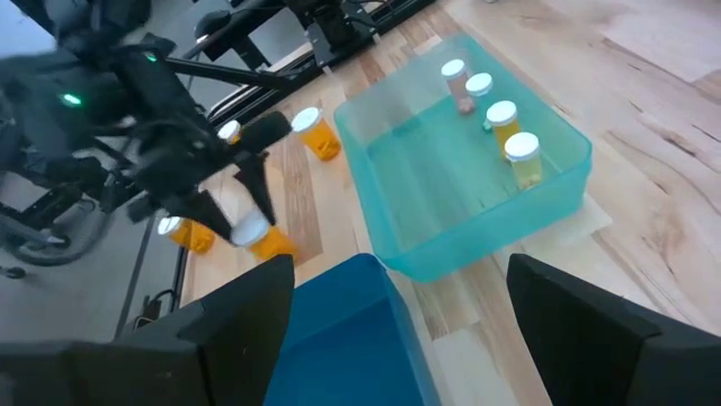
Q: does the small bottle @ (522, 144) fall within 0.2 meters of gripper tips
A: Nope.
